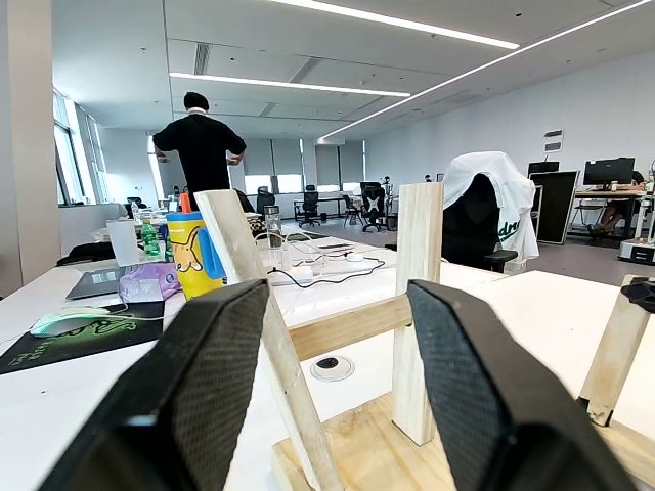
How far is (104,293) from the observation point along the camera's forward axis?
808mm

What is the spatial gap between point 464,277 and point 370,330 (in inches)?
23.56

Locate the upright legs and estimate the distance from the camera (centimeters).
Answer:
(408, 358), 25.4 centimeters

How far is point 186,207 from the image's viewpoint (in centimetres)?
56.7

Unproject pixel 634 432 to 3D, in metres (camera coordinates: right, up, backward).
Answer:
(0.268, -0.147, -0.272)

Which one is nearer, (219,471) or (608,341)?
(219,471)

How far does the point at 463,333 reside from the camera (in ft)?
0.212

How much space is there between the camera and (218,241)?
0.182m

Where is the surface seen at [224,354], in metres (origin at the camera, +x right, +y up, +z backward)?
(-0.025, -0.020, -0.071)

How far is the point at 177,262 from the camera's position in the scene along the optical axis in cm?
58.8

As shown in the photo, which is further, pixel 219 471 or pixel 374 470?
pixel 374 470

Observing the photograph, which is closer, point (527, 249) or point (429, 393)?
point (429, 393)

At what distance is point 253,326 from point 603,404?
1.104 feet

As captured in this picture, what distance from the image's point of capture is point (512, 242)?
1605mm

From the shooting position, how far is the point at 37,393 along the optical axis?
0.398 metres

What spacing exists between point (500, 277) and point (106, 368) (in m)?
0.791

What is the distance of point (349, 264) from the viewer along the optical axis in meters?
0.967

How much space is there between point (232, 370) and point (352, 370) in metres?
0.343
